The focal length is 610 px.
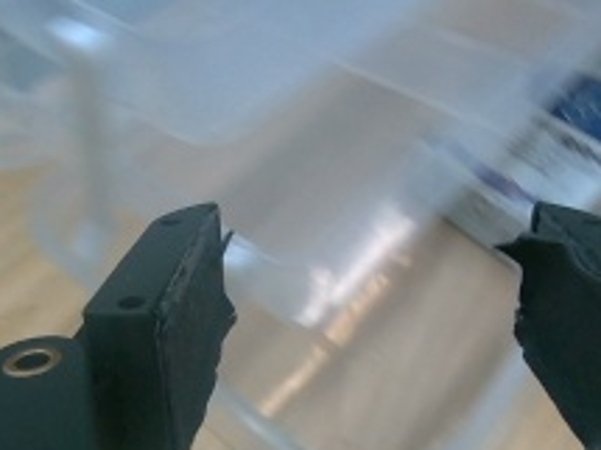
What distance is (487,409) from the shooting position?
260 millimetres

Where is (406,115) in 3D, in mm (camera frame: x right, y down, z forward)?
(71, -72, 405)

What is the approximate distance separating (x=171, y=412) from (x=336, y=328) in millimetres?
224

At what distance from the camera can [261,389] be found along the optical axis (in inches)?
11.08

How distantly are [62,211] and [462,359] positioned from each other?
0.841 feet

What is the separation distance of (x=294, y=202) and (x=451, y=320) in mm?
120

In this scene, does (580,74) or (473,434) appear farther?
(580,74)

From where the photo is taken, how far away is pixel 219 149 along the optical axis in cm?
40.5

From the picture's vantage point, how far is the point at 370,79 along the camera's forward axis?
17.07 inches

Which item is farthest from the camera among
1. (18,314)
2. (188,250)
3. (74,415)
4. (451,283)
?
(18,314)

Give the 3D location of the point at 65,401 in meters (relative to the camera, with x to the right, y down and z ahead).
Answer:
(-0.025, 0.019, 0.066)

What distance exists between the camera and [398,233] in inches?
13.25

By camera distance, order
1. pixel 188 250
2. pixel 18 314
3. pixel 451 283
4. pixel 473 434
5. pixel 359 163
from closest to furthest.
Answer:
pixel 188 250, pixel 473 434, pixel 451 283, pixel 18 314, pixel 359 163

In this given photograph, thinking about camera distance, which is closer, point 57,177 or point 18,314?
point 18,314

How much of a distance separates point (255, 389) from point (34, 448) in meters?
0.23

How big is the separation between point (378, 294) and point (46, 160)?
0.25m

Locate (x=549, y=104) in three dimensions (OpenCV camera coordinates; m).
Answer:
(0.139, -0.067, 0.336)

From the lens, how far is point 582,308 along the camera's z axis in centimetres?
8.6

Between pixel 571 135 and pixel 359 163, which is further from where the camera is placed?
pixel 359 163

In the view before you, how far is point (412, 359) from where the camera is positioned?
0.28 metres

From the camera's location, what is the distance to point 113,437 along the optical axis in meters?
0.08

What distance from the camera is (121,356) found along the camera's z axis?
7.7 cm
